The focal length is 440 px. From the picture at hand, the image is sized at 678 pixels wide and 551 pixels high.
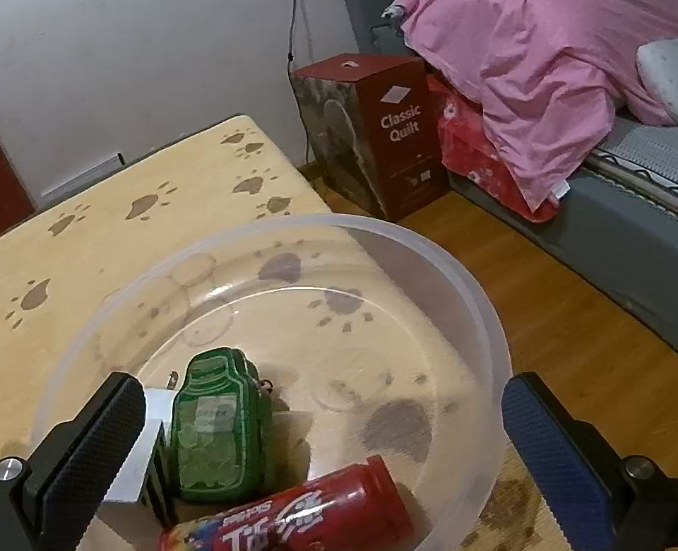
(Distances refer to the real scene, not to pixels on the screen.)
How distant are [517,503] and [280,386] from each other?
12.3 centimetres

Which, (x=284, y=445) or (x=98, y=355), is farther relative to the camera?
(x=98, y=355)

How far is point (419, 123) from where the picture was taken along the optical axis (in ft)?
4.517

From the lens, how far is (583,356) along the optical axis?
0.910 m

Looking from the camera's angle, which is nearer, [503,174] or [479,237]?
[503,174]

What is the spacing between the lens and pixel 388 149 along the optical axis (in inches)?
54.45

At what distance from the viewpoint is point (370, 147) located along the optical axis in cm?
135.7

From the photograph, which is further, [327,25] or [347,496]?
[327,25]

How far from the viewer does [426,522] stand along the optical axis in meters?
0.140

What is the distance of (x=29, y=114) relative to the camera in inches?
52.21

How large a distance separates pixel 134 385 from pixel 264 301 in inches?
6.17

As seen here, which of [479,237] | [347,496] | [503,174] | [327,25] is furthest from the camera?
[327,25]

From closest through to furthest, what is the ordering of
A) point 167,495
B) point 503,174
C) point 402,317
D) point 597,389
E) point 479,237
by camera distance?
point 167,495, point 402,317, point 597,389, point 503,174, point 479,237

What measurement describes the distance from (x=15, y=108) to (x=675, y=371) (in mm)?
2311

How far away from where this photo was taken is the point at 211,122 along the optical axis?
65.13 inches

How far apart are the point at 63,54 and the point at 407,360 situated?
5.781 ft

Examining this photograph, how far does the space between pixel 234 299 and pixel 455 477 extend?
17.3 centimetres

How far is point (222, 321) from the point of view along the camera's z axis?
0.256 m

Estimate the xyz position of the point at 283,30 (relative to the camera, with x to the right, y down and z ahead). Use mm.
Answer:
(-220, -990, 1559)

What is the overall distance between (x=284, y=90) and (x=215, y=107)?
29.6cm

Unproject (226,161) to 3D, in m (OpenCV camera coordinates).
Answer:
(-0.119, -0.120, 0.440)

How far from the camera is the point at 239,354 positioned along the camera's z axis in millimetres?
181

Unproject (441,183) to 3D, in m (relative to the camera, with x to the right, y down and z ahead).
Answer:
(0.373, -0.330, 1.526)
